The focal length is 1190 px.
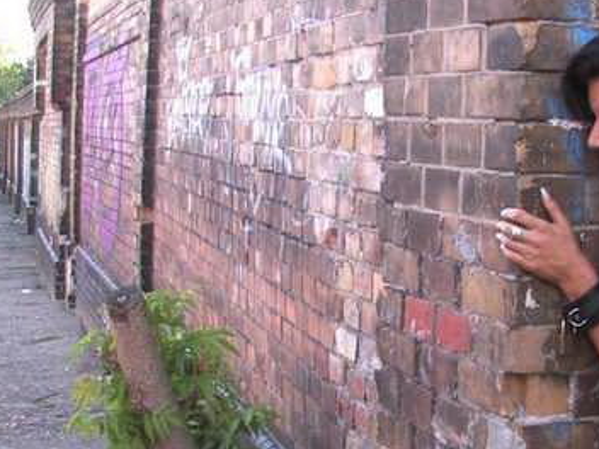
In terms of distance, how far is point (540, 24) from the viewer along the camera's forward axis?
240 cm

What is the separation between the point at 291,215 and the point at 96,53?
771 centimetres

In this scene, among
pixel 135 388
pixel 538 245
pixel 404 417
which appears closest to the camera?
pixel 538 245

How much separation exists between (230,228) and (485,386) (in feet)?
11.2

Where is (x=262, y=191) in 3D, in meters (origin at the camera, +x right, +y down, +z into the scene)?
(-0.15, -0.14, 5.16)

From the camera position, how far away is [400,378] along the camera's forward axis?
293cm

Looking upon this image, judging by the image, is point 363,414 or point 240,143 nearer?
point 363,414

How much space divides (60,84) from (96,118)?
339 cm

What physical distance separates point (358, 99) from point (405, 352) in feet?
4.08

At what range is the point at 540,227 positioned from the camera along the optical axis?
2.39m

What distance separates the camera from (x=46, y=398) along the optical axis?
863cm

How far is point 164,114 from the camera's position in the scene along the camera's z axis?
26.5 feet

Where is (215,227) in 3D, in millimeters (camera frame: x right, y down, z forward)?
(-431, 14, 6236)

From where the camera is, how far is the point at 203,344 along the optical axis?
3.86m

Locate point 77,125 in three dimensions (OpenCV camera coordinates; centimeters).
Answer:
(-242, -109, 1340)

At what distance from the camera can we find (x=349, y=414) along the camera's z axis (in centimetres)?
395

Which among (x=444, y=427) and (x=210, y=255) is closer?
(x=444, y=427)

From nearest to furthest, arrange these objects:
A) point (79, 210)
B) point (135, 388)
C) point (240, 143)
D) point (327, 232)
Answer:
point (135, 388)
point (327, 232)
point (240, 143)
point (79, 210)

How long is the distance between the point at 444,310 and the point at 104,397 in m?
1.33

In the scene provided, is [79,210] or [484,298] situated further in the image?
[79,210]

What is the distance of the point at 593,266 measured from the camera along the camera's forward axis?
2.45 meters

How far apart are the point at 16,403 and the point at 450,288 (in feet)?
20.7

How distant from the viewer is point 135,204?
888 cm
